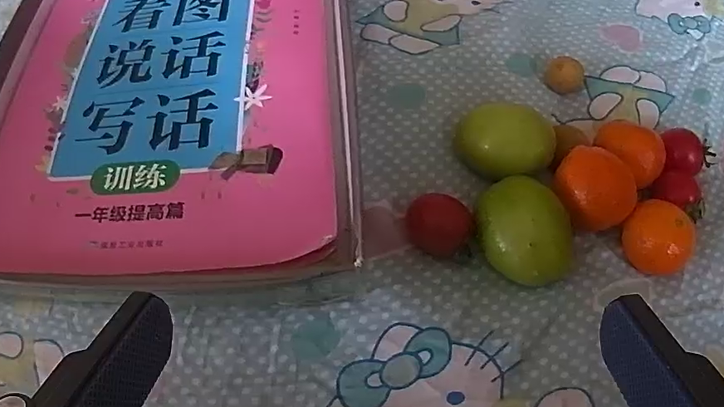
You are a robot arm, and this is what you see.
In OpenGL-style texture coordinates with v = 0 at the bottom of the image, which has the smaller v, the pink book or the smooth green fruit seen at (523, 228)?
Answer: the smooth green fruit
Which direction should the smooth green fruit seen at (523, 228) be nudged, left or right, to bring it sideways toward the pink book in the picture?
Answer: left
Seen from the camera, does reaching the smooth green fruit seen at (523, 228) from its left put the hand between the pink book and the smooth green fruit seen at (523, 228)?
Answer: yes
